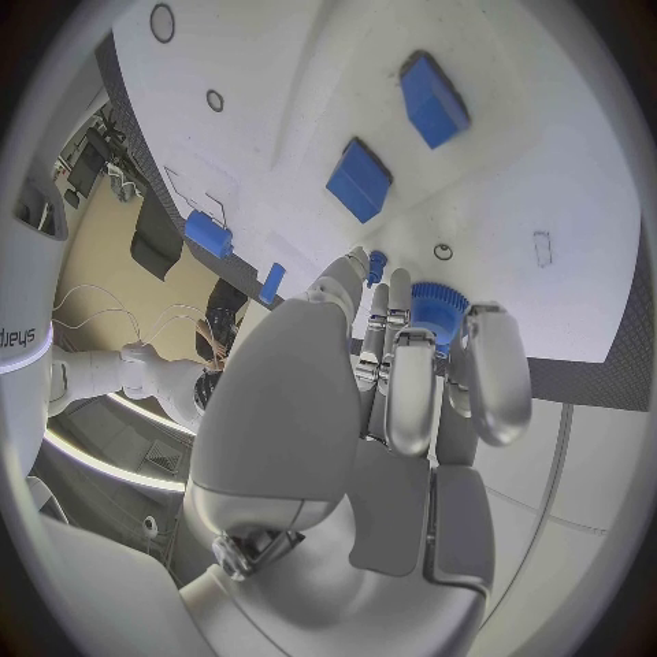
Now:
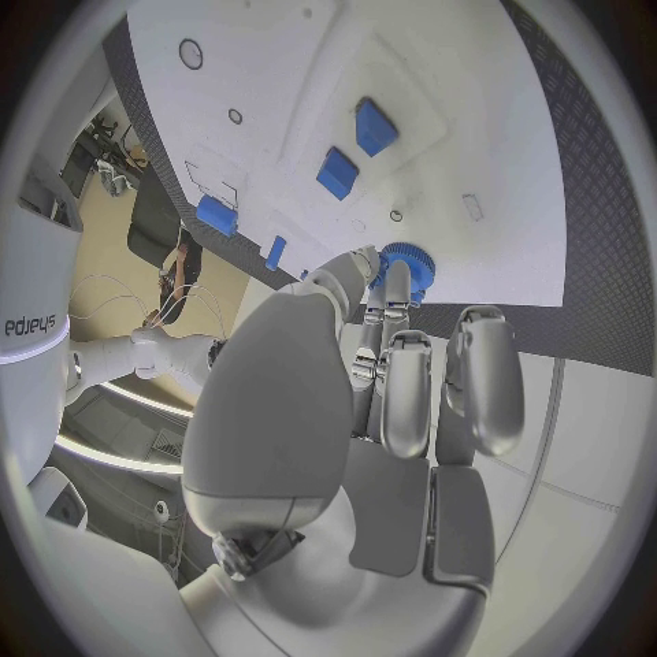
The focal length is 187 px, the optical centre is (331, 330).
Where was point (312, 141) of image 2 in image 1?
[322, 130]
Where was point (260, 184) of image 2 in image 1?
[252, 197]
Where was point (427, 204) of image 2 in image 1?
[483, 238]
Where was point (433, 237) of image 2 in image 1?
[480, 281]
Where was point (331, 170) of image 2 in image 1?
[352, 173]
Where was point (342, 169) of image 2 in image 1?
[369, 172]
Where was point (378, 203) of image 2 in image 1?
[412, 230]
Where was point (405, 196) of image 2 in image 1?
[457, 224]
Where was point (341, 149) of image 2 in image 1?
[367, 142]
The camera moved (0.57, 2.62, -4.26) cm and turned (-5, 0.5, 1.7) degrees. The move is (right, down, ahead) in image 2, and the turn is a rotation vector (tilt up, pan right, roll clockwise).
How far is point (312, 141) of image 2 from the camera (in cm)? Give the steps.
Match in image 1: (322, 130)
Lens distortion: small
Without the rotation = (322, 130) rotated by (5, -0.5, -1.7) degrees = (312, 92)
Parallax in y = 92 - 141 = -49 px
Pixels from centre = 92 - 330 = -238 px
Depth = (focal length * move down - pixels from centre * move ahead) / parallax = (187 * 2.62 - (-238) * (-4.26)) / (-49) = (489.94 - 1013.88) / (-49) = -523.94 / (-49) = 10.7 cm
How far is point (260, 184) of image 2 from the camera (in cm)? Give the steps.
Match in image 1: (252, 197)
Lens distortion: too large to triangulate
Depth by eye: about 16.4 cm
